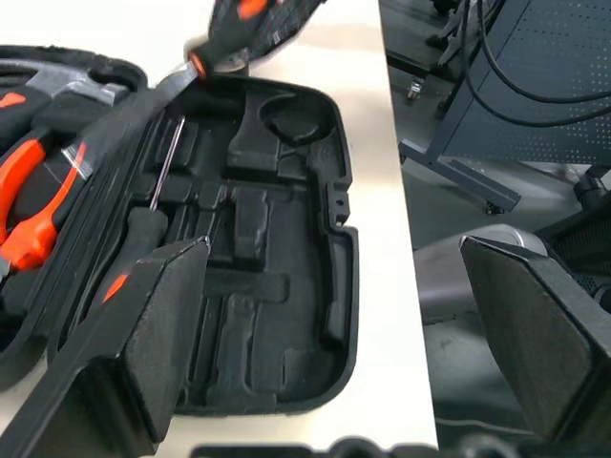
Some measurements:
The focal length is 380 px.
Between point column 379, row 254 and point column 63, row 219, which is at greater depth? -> point column 379, row 254
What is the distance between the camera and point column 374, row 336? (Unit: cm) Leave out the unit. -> 21.1
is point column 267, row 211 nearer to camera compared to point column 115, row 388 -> No
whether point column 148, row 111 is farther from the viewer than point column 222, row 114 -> No
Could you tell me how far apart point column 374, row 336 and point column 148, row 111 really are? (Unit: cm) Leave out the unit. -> 21.0
